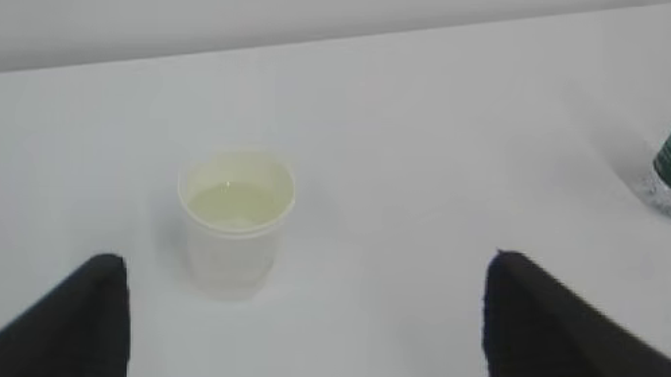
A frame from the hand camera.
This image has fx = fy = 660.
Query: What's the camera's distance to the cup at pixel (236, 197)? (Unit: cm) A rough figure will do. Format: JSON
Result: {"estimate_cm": 45}
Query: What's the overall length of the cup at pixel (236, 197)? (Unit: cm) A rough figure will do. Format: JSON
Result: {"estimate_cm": 10}
